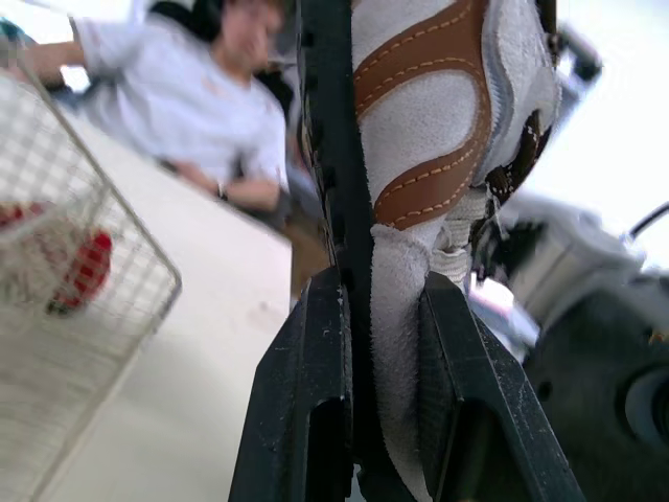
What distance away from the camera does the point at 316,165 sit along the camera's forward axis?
9.0 centimetres

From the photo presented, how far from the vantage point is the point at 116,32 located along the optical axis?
3.211ft

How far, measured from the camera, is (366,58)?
0.09 metres

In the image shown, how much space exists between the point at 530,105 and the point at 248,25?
3.564 ft

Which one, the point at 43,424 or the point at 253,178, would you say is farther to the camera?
the point at 253,178

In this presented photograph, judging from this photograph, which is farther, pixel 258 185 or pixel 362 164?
pixel 258 185

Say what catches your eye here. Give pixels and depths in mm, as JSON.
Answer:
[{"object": "person", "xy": [199, 105], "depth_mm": 1034}]

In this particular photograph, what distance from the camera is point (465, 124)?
0.08 m

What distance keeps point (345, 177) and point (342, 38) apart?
3.1cm

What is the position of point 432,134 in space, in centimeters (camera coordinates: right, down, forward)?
(1.9, -2.3, 8.1)

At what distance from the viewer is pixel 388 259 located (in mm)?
77

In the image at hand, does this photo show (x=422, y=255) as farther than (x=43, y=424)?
No

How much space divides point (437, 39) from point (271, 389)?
0.07m

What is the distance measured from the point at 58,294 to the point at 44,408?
8.8cm

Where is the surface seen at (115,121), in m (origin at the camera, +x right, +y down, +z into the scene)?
(-0.533, -0.315, 0.993)

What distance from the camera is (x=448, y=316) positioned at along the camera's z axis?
0.226 ft

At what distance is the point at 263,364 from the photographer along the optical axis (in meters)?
0.07

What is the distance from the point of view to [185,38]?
1.03 metres
